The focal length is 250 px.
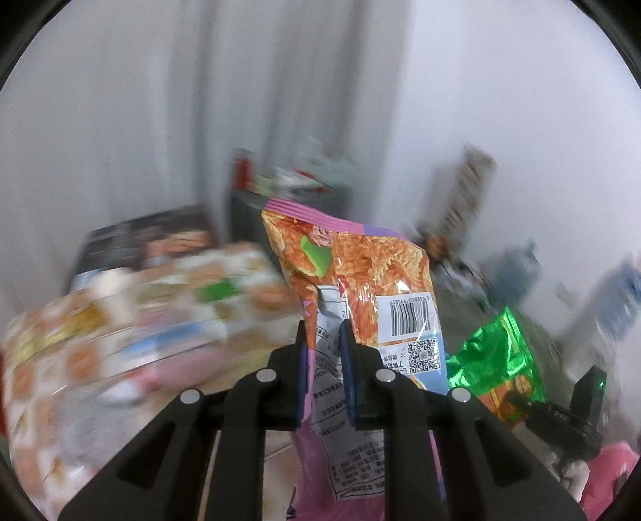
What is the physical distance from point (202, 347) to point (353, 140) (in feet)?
4.275

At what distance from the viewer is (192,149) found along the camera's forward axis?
32.18 inches

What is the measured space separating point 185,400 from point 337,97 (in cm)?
154.4

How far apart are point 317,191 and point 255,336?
3.004ft

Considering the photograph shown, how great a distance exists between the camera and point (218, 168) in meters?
0.953

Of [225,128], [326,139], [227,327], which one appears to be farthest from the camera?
[326,139]

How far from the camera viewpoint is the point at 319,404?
0.352ft

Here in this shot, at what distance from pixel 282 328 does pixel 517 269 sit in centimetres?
133.3

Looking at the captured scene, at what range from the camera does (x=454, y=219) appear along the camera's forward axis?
1.301 metres

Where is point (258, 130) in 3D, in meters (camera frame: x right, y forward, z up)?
(-0.305, 1.050, 0.690)

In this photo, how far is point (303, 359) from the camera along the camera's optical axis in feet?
0.299

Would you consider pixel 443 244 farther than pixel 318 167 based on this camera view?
Yes

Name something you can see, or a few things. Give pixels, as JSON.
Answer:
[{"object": "green wrapper", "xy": [497, 353]}]

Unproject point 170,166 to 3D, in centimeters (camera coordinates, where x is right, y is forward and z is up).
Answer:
(-59.8, 79.0, 41.3)

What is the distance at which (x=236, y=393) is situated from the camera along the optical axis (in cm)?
6.8

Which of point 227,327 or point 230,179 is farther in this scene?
point 230,179

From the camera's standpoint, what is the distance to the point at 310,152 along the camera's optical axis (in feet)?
3.833

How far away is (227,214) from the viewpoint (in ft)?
3.687
